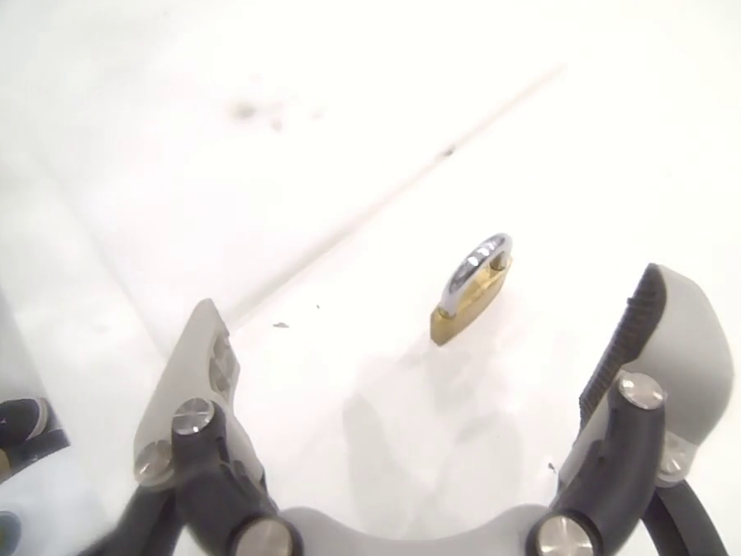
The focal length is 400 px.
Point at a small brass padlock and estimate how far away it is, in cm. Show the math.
Pixel: (472, 297)
Opposite edges: (432, 339), (511, 237)
Size in pixels = √((511 - 432)² + (339 - 237)²) = 129 px
True size ≈ 6.0 cm
Depth = focal length · true size / size in pixels = 400 · 6.0 / 129 = 18.6 cm
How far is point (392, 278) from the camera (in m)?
0.210
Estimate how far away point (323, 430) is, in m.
0.183
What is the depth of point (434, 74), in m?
0.265
